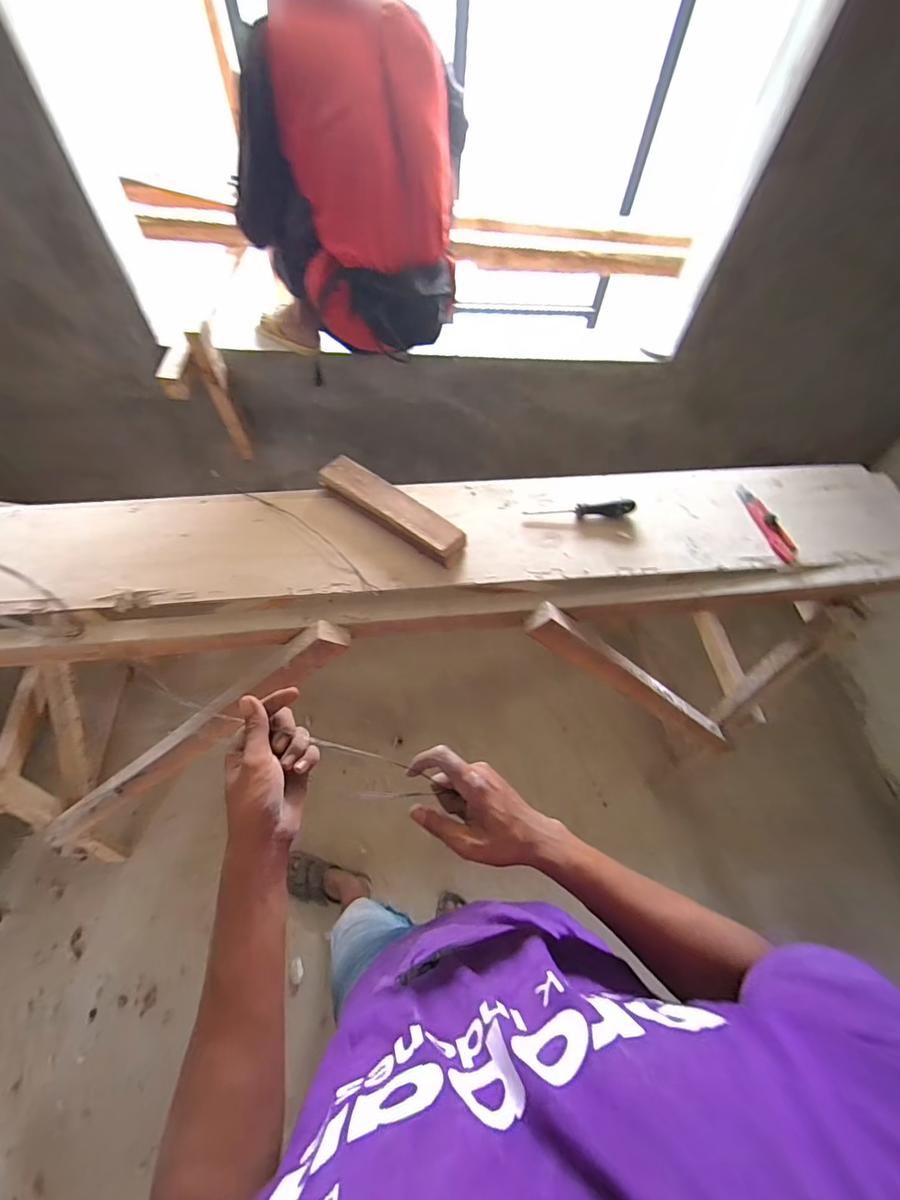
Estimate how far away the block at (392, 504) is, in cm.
76.1
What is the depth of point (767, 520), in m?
0.804
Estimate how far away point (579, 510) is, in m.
0.786
